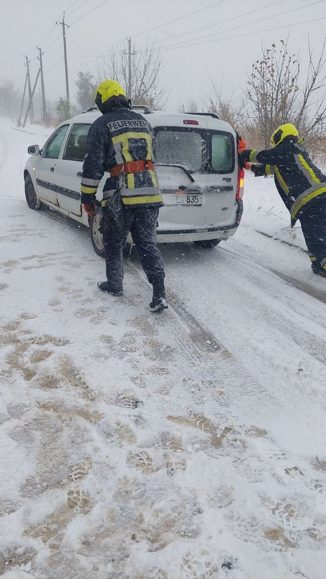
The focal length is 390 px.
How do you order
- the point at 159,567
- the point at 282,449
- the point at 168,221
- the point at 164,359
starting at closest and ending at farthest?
the point at 159,567, the point at 282,449, the point at 164,359, the point at 168,221

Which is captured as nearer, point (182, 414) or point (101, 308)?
point (182, 414)

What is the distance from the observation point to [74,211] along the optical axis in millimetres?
5457

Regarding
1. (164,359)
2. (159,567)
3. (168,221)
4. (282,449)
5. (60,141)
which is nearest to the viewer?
(159,567)

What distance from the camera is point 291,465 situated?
1.95m

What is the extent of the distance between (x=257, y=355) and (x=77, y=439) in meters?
1.51

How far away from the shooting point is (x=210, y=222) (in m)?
4.73

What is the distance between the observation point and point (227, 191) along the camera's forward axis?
188 inches

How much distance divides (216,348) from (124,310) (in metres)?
0.99

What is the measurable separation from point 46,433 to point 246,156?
3.99m

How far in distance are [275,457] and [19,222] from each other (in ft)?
18.1

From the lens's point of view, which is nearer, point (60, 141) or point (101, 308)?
point (101, 308)

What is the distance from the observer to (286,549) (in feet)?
5.09

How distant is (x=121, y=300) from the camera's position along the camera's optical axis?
12.3ft

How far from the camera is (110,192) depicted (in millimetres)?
3525

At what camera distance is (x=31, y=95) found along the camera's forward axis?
51188 mm

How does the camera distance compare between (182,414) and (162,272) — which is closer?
(182,414)

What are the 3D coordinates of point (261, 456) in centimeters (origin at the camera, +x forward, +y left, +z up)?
(199, -51, -86)

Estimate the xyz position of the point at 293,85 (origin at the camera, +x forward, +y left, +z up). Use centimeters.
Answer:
(937, -316, 496)

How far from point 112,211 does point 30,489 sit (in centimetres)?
231

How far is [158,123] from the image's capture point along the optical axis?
13.7 feet

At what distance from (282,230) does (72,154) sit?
3489 millimetres

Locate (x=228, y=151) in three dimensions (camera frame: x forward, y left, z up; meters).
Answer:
(4.77, -0.81, 1.70)
